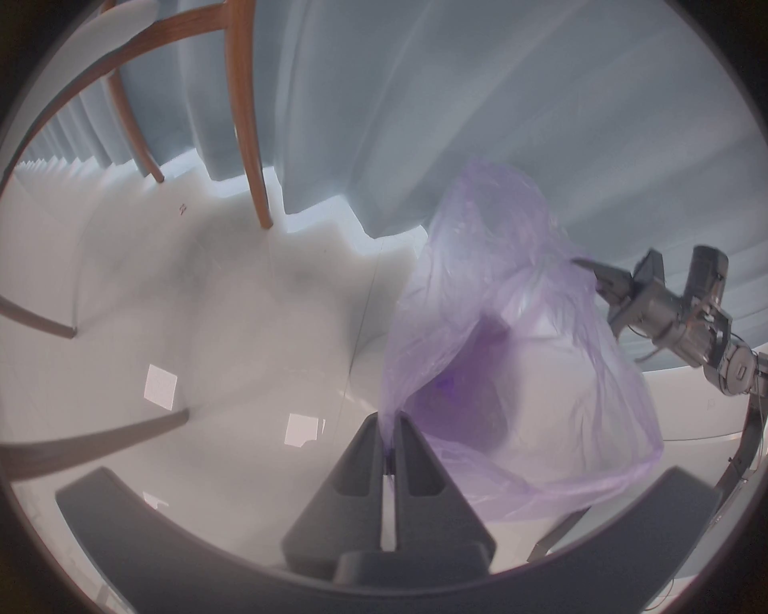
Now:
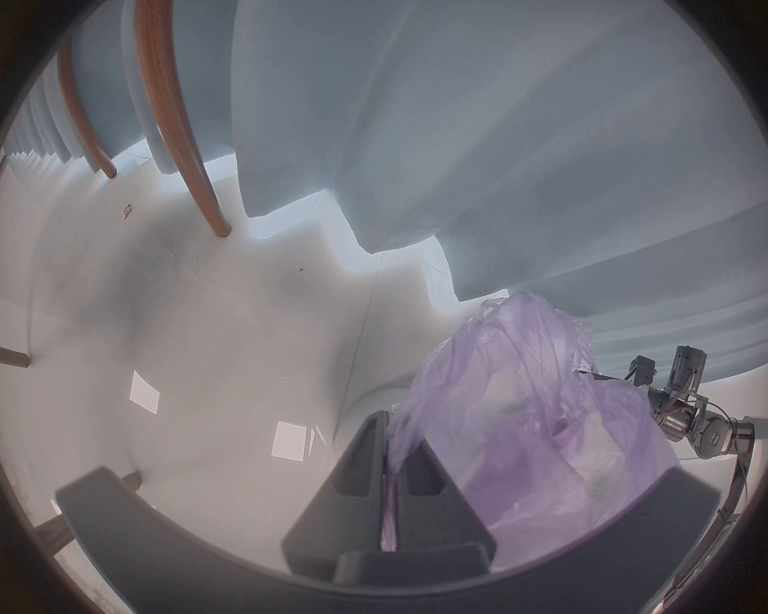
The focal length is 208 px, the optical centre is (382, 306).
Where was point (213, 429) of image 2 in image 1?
[256, 367]
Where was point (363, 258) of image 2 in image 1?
[368, 243]
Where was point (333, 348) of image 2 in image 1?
[348, 307]
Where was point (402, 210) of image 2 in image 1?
[392, 207]
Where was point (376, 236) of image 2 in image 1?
[379, 223]
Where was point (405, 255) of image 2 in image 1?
[399, 242]
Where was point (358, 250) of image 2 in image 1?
[364, 237]
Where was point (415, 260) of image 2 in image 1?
[408, 246]
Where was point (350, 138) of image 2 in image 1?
[357, 160]
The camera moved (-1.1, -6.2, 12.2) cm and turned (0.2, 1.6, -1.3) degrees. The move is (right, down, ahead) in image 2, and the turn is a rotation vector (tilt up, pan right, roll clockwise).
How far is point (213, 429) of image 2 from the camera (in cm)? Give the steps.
In image 1: (256, 367)
Lens distortion: too large to triangulate
Depth by eye ≈ 21.1 cm
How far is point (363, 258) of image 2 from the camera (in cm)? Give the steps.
In image 1: (368, 243)
Lens distortion: small
Without the rotation = (368, 243) rotated by (-0.2, -1.6, 1.3) degrees = (364, 243)
Disparity in y = 243 − 258 = -15 px
Pixels from centre = 243 − 306 = -63 px
Depth = (focal length × move down − pixels from centre × move ahead) / disparity = (208 × (-6.2) − (-63) × 12.2) / (-15) = (-1289.6 − (-768.6)) / (-15) = -521 / (-15) = 34.7 cm
